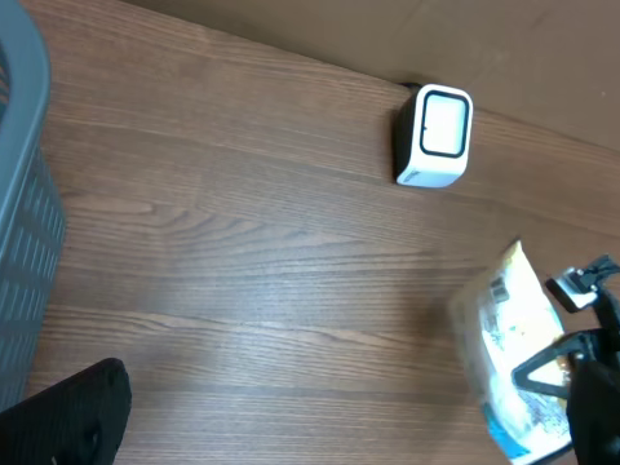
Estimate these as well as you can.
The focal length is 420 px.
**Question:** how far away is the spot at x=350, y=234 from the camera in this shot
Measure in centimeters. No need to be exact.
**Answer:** 56 centimeters, roughly.

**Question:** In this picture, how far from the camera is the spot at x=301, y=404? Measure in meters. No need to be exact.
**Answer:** I'd estimate 0.50 meters.

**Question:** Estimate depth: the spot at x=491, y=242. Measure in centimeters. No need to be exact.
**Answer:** Close to 63 centimeters.

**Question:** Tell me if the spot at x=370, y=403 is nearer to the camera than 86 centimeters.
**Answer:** Yes.

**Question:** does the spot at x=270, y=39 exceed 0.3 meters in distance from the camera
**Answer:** Yes.

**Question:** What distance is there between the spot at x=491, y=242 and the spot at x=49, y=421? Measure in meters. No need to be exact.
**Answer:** Somewhere around 0.64 meters.

